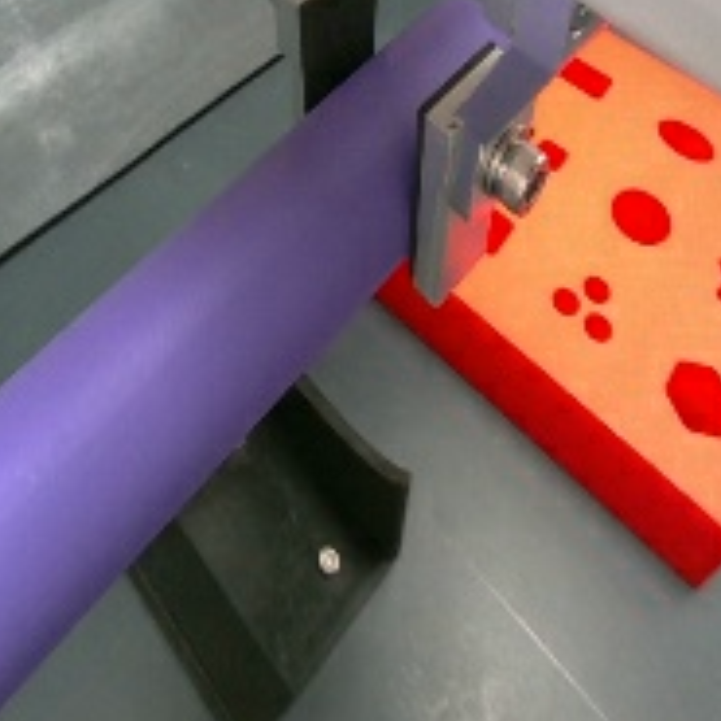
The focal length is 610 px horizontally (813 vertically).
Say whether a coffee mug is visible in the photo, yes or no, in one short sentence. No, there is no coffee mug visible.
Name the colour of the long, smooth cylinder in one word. Purple
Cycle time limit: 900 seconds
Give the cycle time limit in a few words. 900 seconds
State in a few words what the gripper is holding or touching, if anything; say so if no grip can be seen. No grip can be seen
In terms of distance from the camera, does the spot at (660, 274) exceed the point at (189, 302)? Yes
